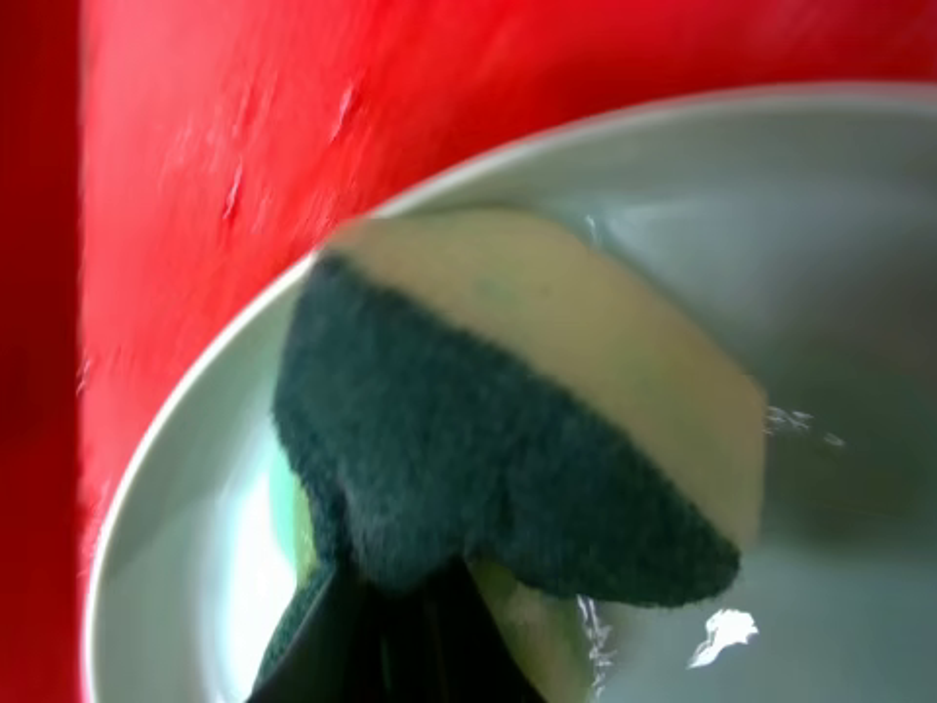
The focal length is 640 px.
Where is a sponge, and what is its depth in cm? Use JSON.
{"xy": [516, 416], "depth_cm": 8.1}
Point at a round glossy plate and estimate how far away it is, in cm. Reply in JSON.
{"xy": [816, 206], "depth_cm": 8.3}
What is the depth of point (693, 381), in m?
0.090
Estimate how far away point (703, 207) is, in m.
0.085
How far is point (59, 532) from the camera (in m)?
0.113
